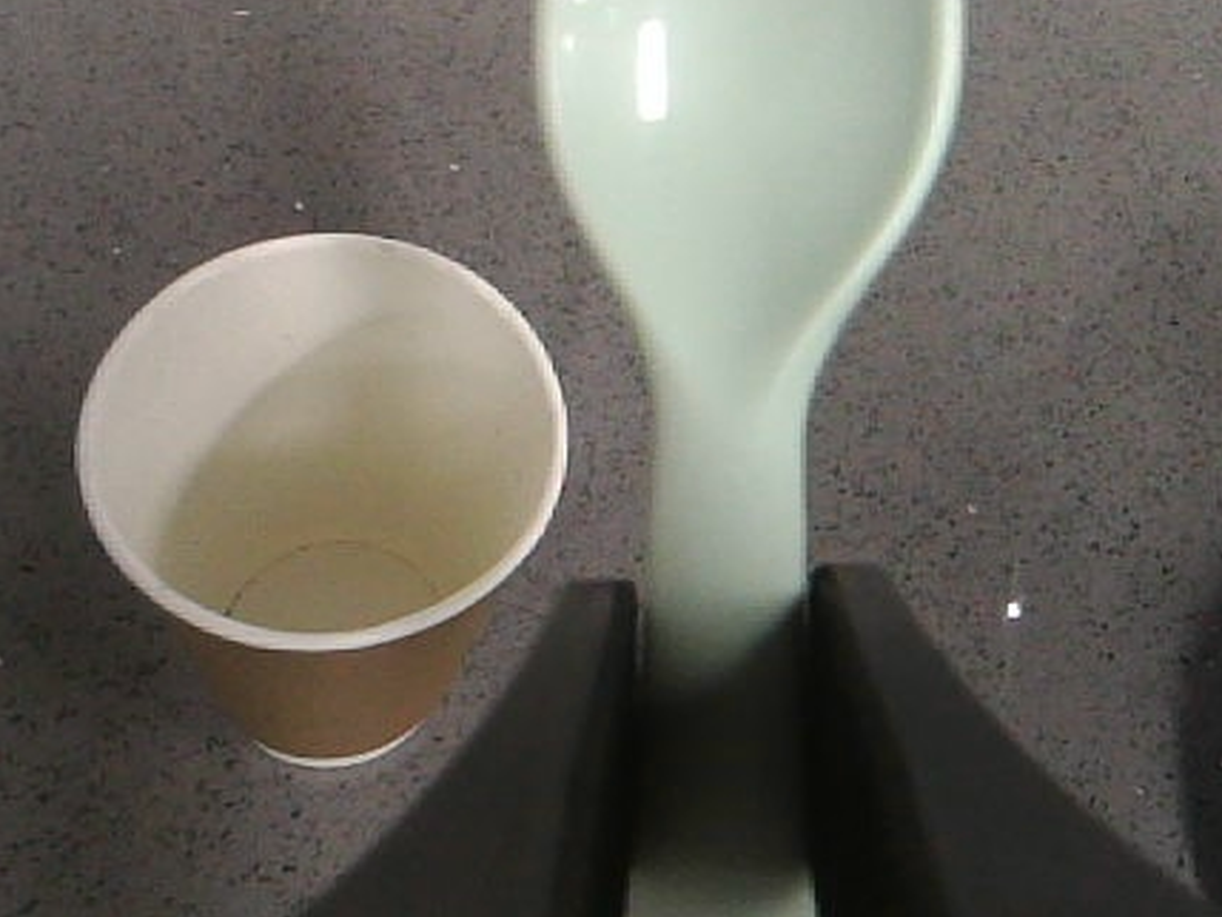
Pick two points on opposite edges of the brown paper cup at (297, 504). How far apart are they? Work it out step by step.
Physical size ≈ 8.4 cm
Edges: (164, 609), (527, 325)
Apparent size = √((527 − 164)² + (609 − 325)²) = 461 px
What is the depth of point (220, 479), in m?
0.312
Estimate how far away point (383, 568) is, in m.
0.371
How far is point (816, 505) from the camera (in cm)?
41.9
